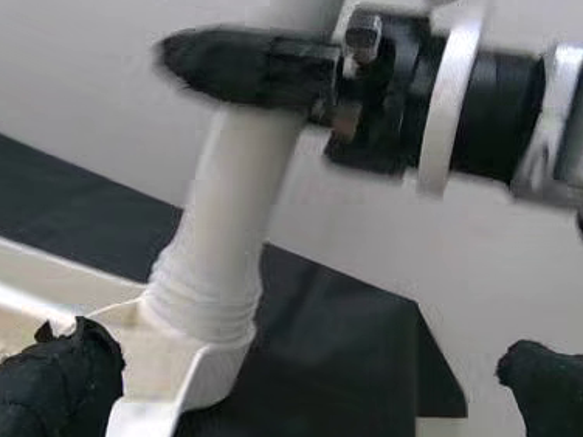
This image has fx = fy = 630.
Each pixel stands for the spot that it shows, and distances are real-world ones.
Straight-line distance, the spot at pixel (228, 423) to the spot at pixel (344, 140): 152 millimeters.
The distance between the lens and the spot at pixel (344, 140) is 243 millimeters.
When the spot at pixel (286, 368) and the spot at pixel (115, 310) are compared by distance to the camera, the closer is the spot at pixel (115, 310).
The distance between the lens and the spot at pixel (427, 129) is 224 millimeters.
